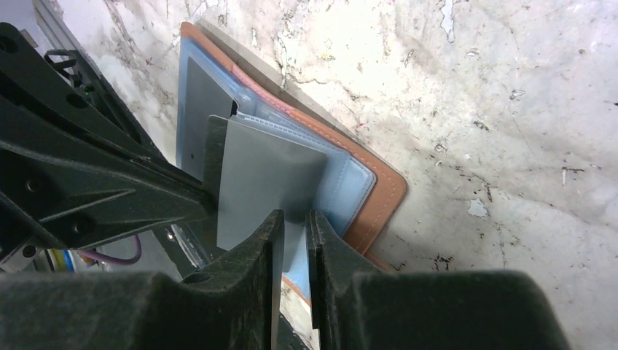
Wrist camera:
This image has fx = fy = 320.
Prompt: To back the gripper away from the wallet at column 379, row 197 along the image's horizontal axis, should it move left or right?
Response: left

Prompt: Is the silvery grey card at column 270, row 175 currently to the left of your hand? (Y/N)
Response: Y.

